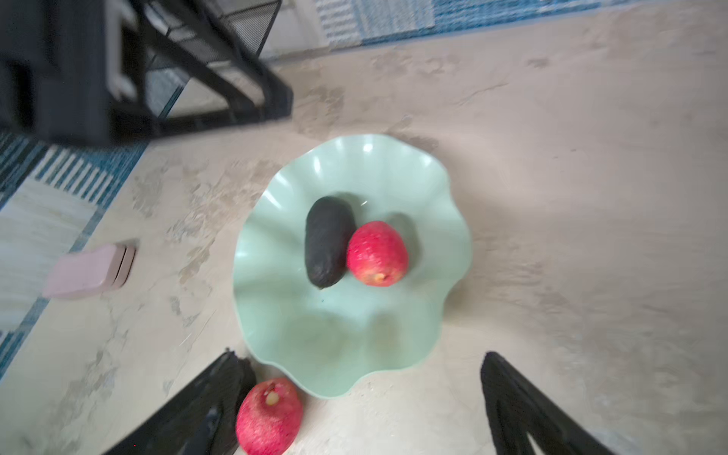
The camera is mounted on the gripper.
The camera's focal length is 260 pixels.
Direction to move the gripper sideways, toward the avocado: left.
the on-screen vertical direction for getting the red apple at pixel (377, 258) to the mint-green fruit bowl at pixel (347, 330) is down
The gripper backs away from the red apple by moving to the left.
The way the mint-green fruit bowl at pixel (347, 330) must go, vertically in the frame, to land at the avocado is up.
